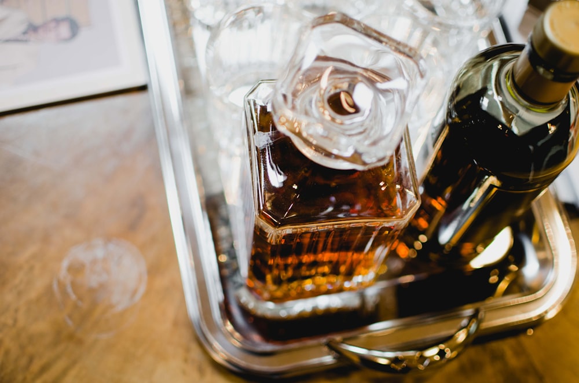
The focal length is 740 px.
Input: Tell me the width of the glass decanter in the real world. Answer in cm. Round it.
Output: Around 10 cm.
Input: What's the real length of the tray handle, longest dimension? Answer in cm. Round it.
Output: Around 9 cm.
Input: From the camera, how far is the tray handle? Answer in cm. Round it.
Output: Around 51 cm.
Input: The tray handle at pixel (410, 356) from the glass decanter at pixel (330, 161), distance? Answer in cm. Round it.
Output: Around 18 cm.
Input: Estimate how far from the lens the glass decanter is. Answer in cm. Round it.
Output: Around 40 cm.
